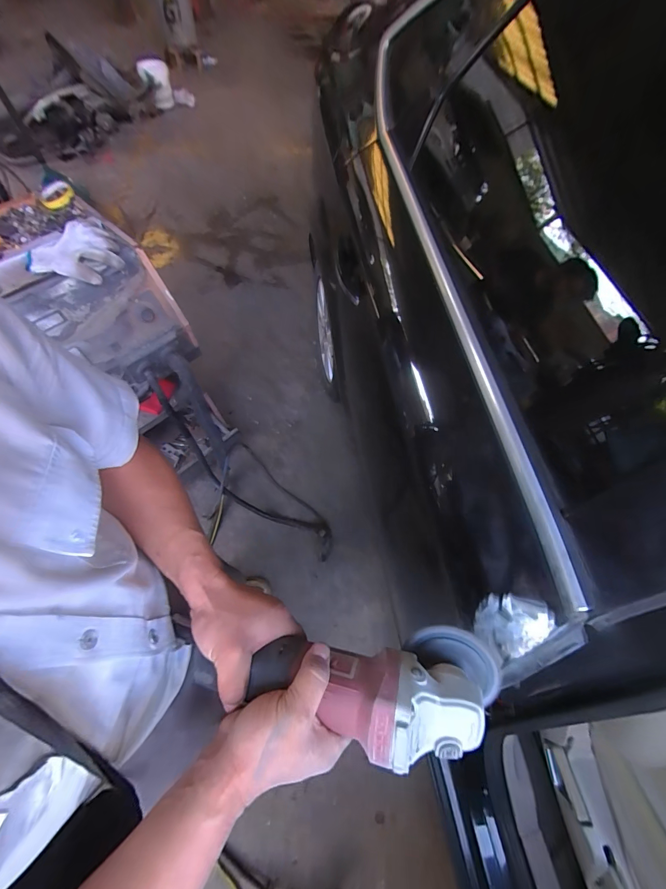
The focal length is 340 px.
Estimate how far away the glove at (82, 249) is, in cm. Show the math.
Opposite edges: (31, 249), (124, 266)
Physical size: about 21.1 cm
Size in the image = sqrt((124 - 31)^2 + (266 - 249)^2) = 95 px
Distance = focal length * physical size / size in the image = 340 * 21.1 / 95 = 75.5 cm
